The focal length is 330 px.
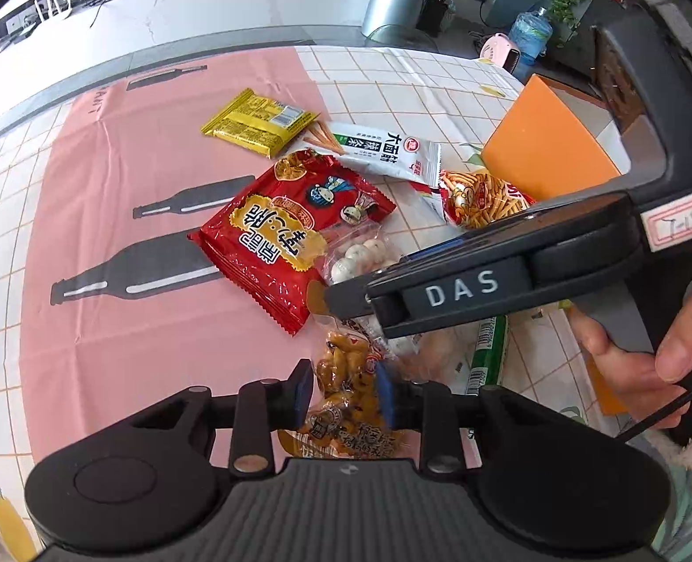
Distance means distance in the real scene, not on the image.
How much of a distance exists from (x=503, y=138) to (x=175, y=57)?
1.327 m

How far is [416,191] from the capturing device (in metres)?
0.268

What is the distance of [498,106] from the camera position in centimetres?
37.9

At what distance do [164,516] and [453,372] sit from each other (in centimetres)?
18.8

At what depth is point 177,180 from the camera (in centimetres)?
22.8

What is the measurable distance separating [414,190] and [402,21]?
1458 millimetres

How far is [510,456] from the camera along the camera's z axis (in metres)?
0.056

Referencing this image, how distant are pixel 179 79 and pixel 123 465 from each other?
0.385m

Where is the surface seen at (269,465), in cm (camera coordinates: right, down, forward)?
(-1.6, 3.8, 5.9)

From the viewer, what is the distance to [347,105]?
304 mm

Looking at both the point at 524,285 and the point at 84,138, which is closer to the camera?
the point at 524,285

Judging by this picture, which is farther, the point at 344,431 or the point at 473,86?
the point at 473,86

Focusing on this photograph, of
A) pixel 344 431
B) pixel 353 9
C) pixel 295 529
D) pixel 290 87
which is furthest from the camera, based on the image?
pixel 353 9

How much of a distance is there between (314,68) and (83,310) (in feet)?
1.127

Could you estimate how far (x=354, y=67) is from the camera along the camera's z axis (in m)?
0.347

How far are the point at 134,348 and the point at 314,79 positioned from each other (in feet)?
1.047

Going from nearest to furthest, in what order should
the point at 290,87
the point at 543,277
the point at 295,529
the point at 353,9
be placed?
1. the point at 295,529
2. the point at 543,277
3. the point at 290,87
4. the point at 353,9

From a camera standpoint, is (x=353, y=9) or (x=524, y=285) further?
(x=353, y=9)

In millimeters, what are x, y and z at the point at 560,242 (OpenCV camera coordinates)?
(51, -9, 66)

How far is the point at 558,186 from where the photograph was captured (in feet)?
0.758

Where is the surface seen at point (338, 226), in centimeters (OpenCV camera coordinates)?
(-0.5, -3.4, 20.6)

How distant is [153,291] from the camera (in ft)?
0.618

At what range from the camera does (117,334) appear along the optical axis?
0.171 meters
